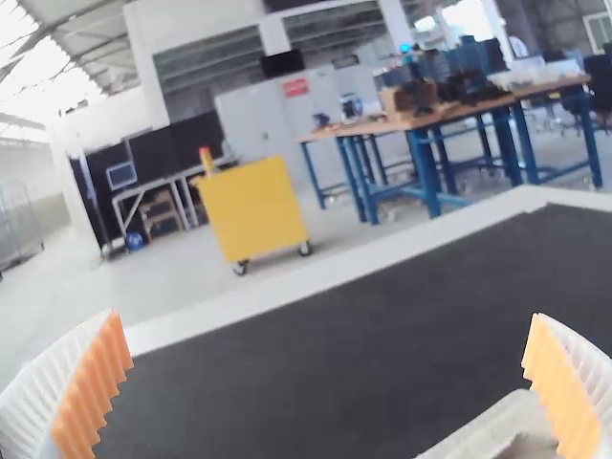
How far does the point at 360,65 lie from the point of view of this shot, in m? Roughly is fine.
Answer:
7.2
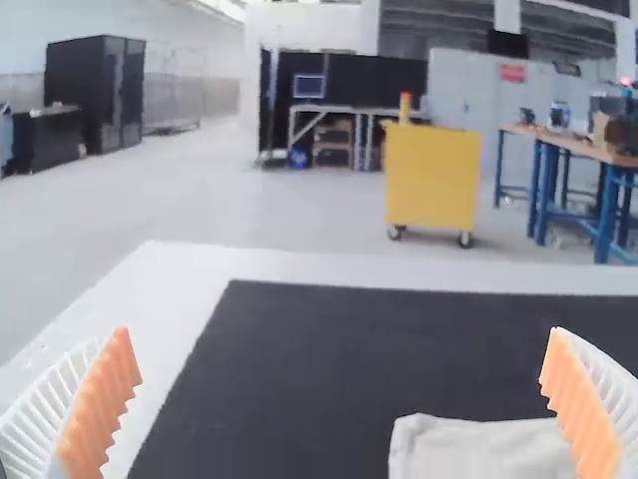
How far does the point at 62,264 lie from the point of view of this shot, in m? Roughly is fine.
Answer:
3.1
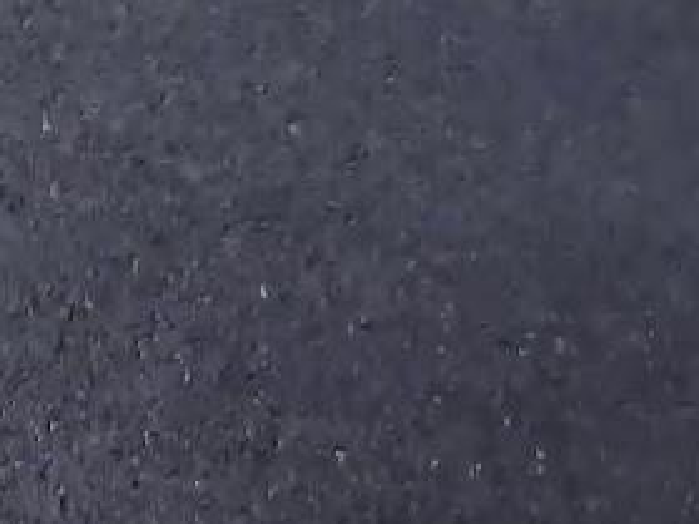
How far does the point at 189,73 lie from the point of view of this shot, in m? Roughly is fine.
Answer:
0.2
